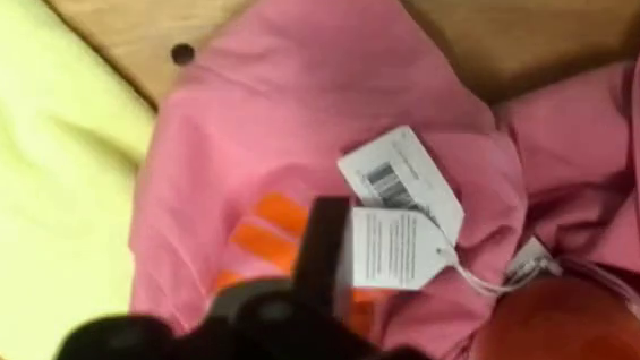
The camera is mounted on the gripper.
Looking through the camera, the point at <597, 248> is about 0.330 metres away.
In camera coordinates, the point at <606, 30> has a depth of 0.333 metres.
The point at <597, 248> lies at a distance from the point at <629, 127> of about 0.051 metres.
